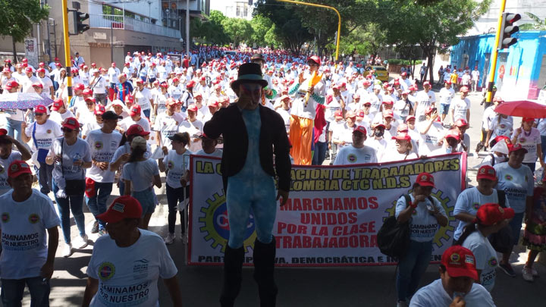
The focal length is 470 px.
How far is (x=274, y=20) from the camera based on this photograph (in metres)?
60.4

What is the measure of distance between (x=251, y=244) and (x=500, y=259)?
3.41 metres

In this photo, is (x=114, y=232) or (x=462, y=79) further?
(x=462, y=79)

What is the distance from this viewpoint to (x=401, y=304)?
493 centimetres

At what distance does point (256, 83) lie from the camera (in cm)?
366

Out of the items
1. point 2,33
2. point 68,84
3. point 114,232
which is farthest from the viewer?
point 2,33

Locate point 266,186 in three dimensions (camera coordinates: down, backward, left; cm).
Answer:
(26, -372, 5)

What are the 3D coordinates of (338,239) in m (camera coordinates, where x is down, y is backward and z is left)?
(1.05, -5.80, -0.81)

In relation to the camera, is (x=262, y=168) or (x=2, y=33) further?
(x=2, y=33)

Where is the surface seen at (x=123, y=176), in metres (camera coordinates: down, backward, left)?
(0.29, -5.84, 1.84)

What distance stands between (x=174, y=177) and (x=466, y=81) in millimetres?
31891

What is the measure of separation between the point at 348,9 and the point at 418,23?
6891 mm

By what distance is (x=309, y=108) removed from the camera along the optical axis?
8.20m

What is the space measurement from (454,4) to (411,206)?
122 feet

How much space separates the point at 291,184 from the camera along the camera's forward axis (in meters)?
5.78

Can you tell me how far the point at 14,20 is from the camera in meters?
24.7

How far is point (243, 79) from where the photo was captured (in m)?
3.64

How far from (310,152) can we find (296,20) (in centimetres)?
5133

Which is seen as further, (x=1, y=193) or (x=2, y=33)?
(x=2, y=33)

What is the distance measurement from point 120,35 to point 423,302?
37.4 meters

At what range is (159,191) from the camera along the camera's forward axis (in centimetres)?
950

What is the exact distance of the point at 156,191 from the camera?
948 cm

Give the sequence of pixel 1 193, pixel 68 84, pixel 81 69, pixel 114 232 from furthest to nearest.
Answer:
1. pixel 81 69
2. pixel 68 84
3. pixel 1 193
4. pixel 114 232
